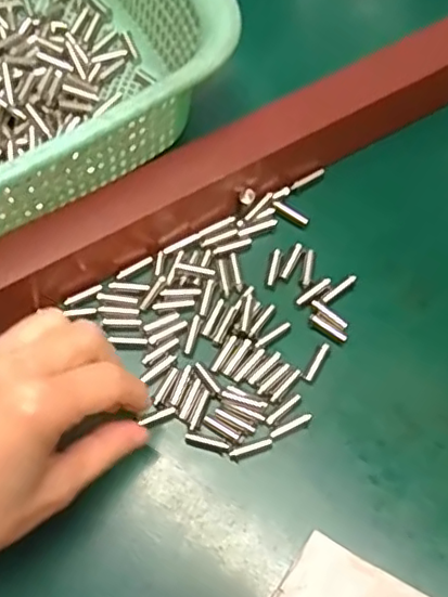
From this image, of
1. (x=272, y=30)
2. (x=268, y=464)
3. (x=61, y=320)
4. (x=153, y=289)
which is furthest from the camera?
(x=272, y=30)

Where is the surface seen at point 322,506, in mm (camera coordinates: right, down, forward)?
(46, 97, 297)

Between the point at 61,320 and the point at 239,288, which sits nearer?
the point at 61,320

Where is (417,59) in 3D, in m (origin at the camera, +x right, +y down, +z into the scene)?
(0.096, -0.117, 0.354)

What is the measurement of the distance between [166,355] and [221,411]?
40 mm

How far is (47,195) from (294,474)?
181 mm

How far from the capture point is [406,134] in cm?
38.3

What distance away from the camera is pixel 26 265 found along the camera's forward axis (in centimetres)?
30.9

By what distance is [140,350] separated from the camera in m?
0.325

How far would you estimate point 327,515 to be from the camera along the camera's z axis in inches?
11.64

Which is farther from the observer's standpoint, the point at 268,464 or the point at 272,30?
the point at 272,30

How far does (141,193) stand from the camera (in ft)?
1.071

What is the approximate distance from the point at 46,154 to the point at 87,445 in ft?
0.408

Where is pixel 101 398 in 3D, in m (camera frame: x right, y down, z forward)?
(-0.048, 0.039, 0.250)

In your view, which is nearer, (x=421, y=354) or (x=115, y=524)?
(x=115, y=524)

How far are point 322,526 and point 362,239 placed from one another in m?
0.150

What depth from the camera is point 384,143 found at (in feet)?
1.248

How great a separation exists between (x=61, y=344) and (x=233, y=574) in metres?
0.128

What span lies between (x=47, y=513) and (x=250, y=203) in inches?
7.32

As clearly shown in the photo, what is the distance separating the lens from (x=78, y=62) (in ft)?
1.250

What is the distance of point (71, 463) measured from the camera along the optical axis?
254 millimetres

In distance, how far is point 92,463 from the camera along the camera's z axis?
262 millimetres

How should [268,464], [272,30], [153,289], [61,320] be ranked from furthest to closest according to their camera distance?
[272,30] → [153,289] → [268,464] → [61,320]
